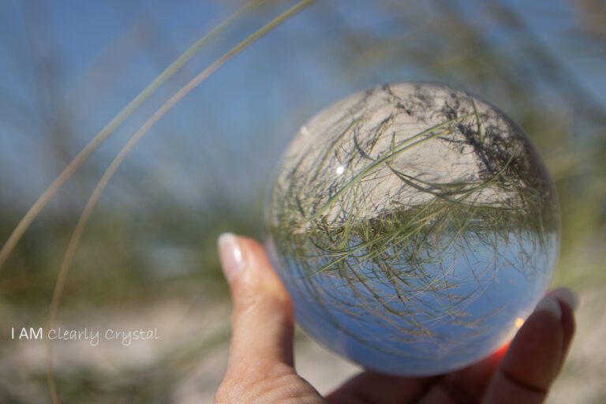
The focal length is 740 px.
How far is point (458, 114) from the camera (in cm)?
20.4
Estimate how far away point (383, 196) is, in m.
0.19
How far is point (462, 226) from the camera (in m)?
0.19
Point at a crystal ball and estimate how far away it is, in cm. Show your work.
Pixel: (412, 227)
Edge pixels: (329, 106), (495, 348)
Span in the image = √((495 - 329)² + (348 - 106)²) = 293 px
Real span ≈ 8.0 cm
Distance from the camera = focal length × real span / span in the image = 740 × 8.0 / 293 = 20.2 cm
